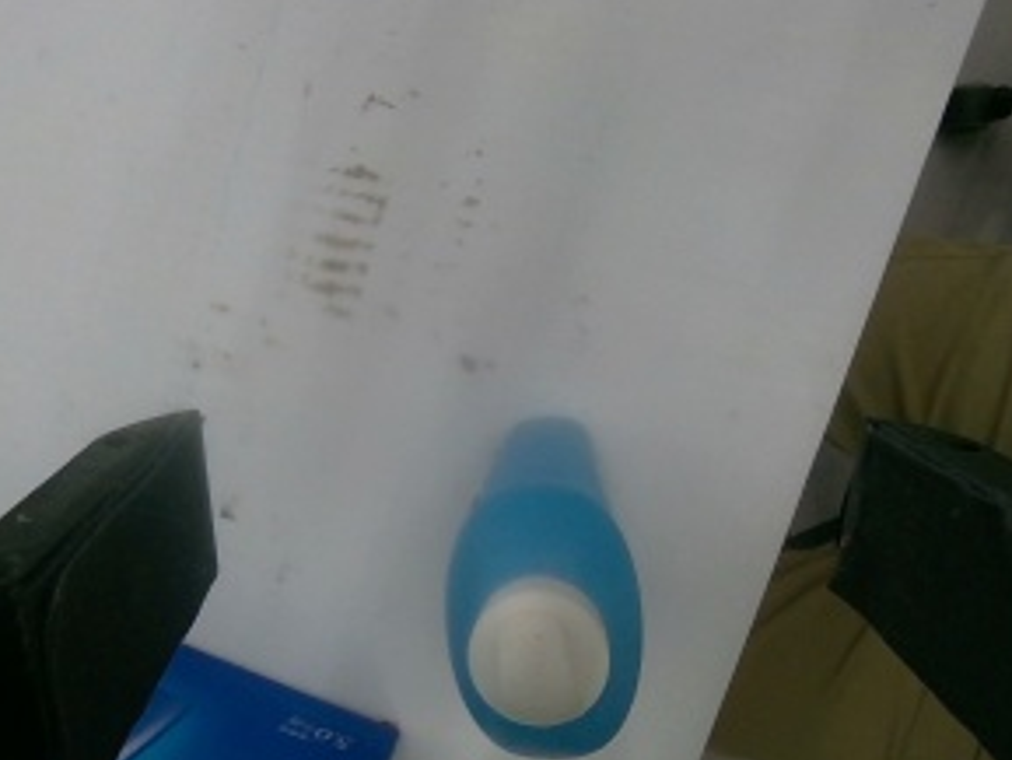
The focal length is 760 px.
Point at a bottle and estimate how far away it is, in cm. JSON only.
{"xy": [541, 590], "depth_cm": 17.7}
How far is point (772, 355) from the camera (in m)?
0.342
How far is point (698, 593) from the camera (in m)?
0.355
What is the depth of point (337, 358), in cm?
37.0
